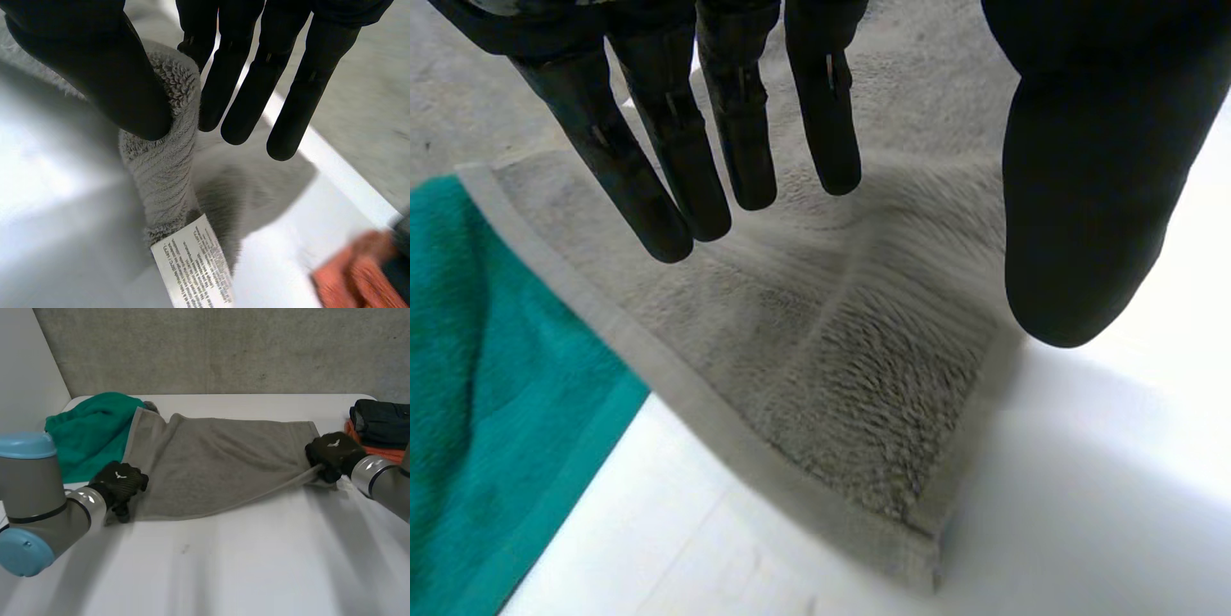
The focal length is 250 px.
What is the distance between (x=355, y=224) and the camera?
0.35m

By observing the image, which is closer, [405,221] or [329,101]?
[405,221]

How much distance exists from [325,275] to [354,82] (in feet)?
1.46

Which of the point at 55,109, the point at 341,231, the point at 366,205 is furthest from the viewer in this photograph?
the point at 366,205

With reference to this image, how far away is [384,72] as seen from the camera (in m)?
0.49

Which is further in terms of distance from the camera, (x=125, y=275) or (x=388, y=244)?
(x=388, y=244)

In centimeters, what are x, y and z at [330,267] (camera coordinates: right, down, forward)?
(11.4, 10.4, 22.4)

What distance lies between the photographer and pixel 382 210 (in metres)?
0.45

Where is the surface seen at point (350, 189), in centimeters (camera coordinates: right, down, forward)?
(25.3, 6.5, 43.0)

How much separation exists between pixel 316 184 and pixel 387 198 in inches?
11.18

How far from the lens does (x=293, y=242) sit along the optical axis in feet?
0.82

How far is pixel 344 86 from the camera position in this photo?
530 millimetres

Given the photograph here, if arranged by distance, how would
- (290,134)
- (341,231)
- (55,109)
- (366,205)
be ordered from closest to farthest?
1. (290,134)
2. (55,109)
3. (341,231)
4. (366,205)

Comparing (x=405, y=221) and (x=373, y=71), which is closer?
(x=405, y=221)

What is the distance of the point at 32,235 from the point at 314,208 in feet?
0.98

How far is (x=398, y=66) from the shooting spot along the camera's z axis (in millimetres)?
472

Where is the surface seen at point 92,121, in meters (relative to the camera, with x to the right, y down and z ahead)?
(-0.085, -0.023, 0.194)

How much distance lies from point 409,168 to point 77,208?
0.60m

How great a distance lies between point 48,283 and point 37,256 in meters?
0.01

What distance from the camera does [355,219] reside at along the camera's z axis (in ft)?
1.19

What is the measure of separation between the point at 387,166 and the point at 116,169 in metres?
0.56

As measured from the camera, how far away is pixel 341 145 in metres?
0.56

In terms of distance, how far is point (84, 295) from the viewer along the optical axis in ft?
0.42
